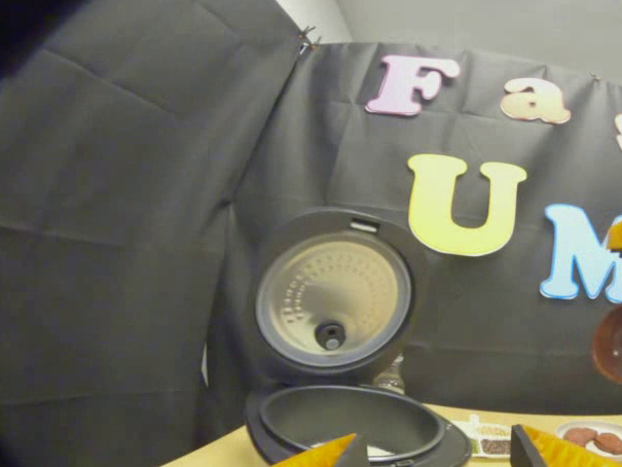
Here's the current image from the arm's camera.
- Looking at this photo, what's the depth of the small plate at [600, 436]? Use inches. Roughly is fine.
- 13 inches
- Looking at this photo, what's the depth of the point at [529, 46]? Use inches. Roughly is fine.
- 61 inches
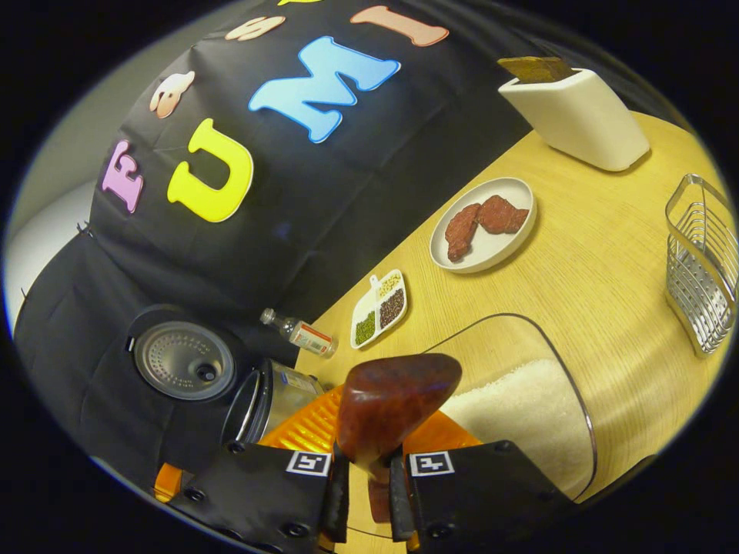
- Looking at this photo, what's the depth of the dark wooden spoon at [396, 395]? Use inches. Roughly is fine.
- 2 inches
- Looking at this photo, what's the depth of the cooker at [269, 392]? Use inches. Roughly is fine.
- 10 inches
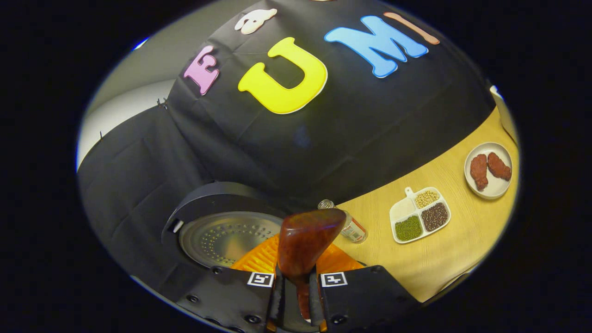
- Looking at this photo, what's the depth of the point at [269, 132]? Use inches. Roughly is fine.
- 21 inches
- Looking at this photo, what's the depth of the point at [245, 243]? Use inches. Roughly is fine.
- 7 inches
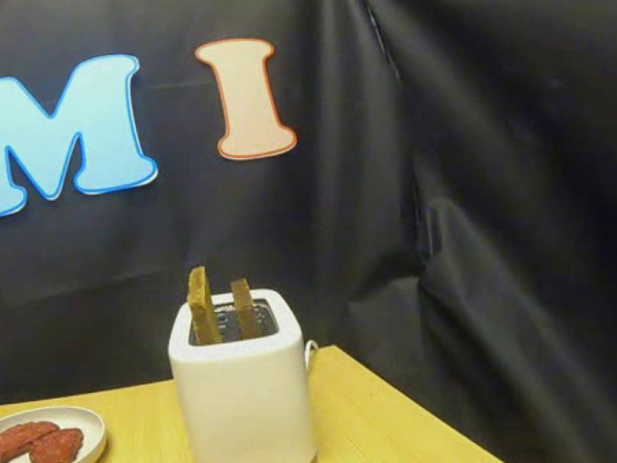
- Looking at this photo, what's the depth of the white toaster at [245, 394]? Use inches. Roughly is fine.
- 13 inches
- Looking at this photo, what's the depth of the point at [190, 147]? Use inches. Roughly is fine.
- 30 inches
